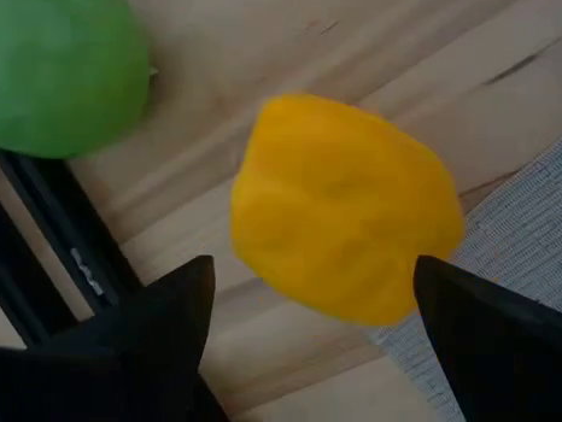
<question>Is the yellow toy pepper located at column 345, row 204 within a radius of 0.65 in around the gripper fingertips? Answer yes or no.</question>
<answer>No.</answer>
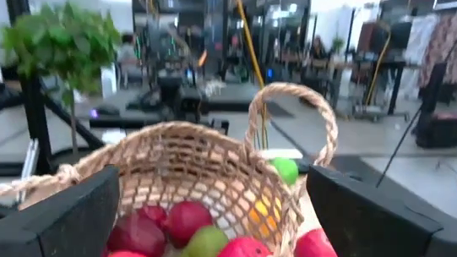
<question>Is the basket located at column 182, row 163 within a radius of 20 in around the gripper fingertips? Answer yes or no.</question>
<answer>Yes.</answer>
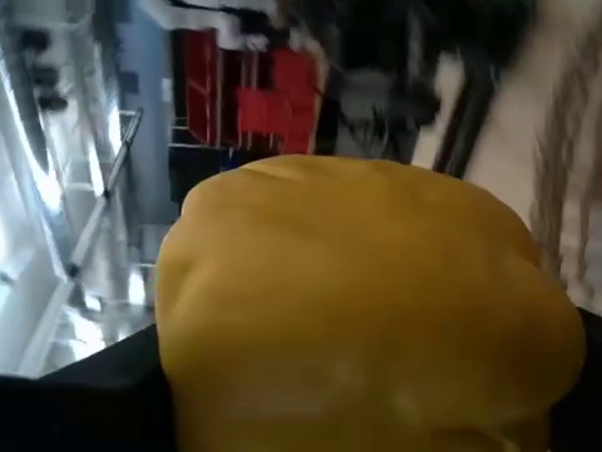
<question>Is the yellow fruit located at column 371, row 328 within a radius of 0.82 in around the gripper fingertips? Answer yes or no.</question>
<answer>No.</answer>
